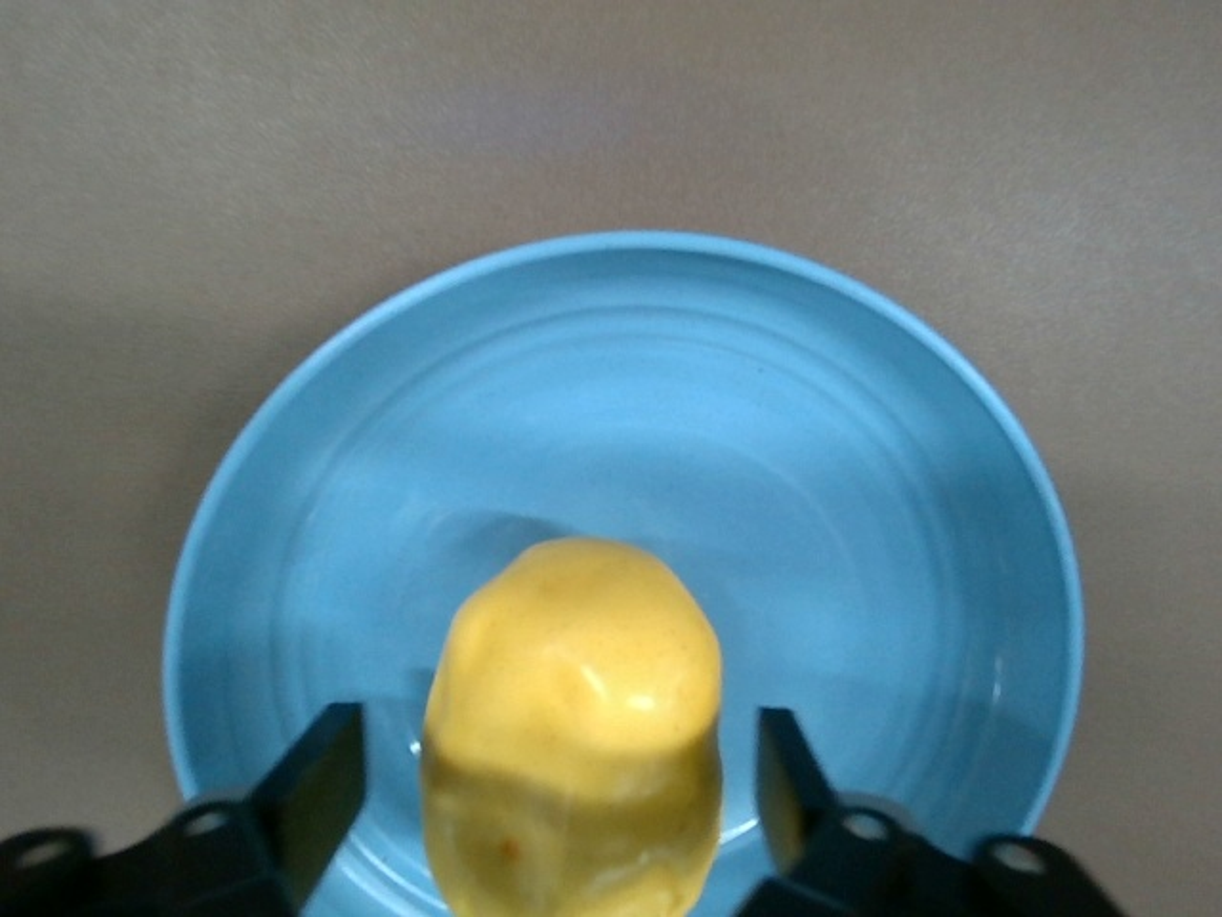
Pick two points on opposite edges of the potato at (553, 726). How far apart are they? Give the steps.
Actual size ≈ 5.6 cm
Endpoints: (424, 726), (716, 726)
Size in pixels = 716 − 424 = 292 px
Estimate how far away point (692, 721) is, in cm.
13.4
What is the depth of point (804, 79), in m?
0.16
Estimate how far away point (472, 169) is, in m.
0.16
